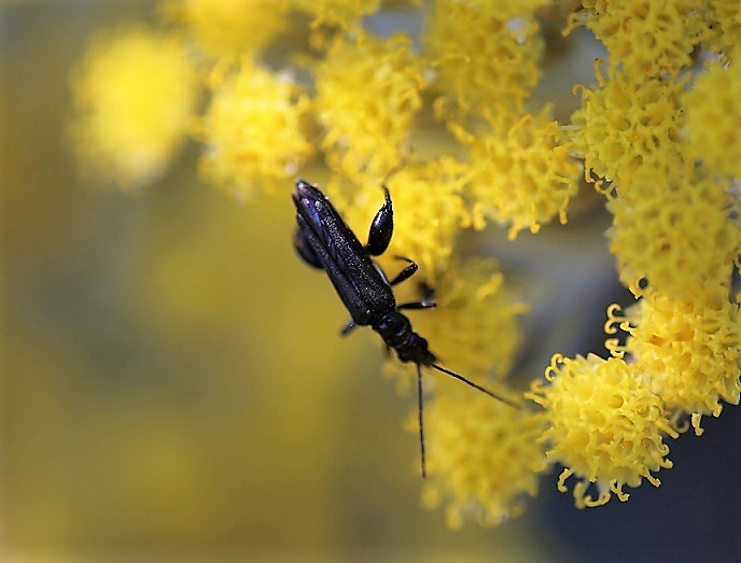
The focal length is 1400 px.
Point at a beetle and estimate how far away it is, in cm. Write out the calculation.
Position in the image: (366, 281)
Opposite edges: (299, 180), (424, 477)
Size in pixels = √((424 − 299)² + (477 − 180)²) = 322 px
True size ≈ 1.2 cm
Depth = focal length × true size / size in pixels = 1400 × 1.2 / 322 = 5.2 cm
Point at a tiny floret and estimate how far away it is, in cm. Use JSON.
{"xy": [602, 425], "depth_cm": 4.5}
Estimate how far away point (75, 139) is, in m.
0.069
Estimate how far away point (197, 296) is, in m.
0.068
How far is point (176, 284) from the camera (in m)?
0.068
